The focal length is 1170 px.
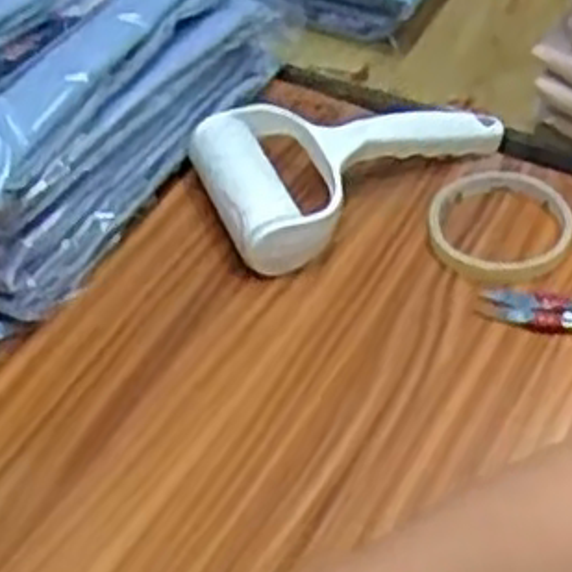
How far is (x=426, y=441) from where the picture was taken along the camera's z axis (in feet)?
1.969

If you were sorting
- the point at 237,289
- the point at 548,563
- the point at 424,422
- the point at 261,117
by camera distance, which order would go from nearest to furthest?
the point at 548,563
the point at 424,422
the point at 237,289
the point at 261,117

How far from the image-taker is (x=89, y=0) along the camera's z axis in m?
0.696

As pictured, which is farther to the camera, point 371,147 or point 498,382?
point 371,147

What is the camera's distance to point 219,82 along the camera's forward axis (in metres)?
0.748

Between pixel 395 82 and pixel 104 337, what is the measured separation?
0.278m

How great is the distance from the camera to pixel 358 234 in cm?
71.2

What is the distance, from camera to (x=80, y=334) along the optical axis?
66.1cm

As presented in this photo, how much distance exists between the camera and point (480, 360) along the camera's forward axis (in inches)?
25.11

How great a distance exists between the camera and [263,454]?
602 millimetres

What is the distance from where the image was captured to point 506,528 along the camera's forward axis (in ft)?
1.246

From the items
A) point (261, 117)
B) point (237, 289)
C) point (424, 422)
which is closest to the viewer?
point (424, 422)

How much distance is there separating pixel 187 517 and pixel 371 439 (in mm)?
100

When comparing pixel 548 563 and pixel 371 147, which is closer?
pixel 548 563

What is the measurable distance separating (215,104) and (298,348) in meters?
0.183

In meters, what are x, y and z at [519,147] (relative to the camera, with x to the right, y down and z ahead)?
(0.151, -0.090, 0.751)

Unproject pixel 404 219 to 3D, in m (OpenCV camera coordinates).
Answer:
(0.073, -0.041, 0.721)

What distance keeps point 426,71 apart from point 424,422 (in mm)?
299

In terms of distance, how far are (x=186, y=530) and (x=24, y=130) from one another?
0.708 feet

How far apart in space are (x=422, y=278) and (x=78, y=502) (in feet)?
0.767

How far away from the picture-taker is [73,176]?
0.656 metres

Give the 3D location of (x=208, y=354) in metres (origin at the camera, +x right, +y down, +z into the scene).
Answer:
(-0.043, 0.038, 0.659)

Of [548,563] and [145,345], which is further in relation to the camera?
[145,345]
